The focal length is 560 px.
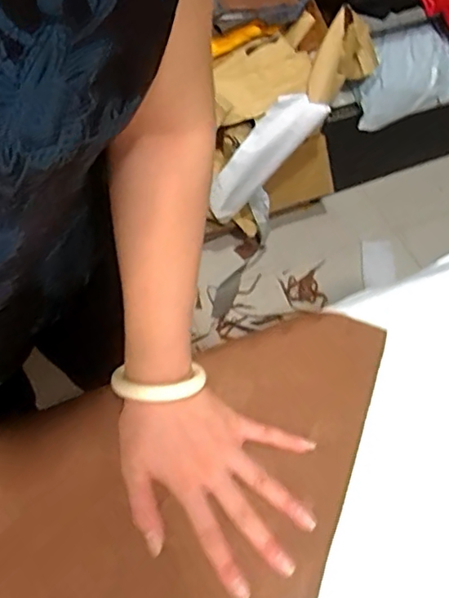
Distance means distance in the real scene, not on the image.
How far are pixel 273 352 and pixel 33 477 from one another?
0.23 m

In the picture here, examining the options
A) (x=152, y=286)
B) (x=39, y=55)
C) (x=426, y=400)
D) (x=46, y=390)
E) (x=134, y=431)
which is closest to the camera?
(x=39, y=55)

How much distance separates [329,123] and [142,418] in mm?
1044

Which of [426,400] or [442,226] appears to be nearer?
[426,400]

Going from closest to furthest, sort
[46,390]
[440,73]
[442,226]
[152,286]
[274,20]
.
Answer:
[152,286] < [46,390] < [274,20] < [440,73] < [442,226]

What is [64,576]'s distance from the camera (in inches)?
17.92

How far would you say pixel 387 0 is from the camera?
3.603 feet

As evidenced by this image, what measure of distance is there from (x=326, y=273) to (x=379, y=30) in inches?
26.22

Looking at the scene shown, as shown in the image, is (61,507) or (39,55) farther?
(61,507)

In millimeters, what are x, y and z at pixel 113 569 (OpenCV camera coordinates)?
(-81, 191, 462)

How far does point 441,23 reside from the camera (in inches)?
47.02

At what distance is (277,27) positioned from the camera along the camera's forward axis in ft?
3.71

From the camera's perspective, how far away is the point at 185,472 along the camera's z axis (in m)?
0.47

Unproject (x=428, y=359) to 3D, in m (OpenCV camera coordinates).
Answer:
(0.198, 0.052, 0.564)

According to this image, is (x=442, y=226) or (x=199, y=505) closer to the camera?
(x=199, y=505)

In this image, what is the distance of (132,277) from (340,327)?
9.08 inches

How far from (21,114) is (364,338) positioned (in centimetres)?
43.2

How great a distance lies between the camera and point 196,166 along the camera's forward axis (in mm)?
385

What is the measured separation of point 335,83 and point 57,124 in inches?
40.06

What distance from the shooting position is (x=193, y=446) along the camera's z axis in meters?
0.48

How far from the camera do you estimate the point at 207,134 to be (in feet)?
1.23

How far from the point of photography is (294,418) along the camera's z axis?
537 mm

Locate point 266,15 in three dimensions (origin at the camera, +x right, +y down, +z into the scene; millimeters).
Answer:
(94, -627, 1133)
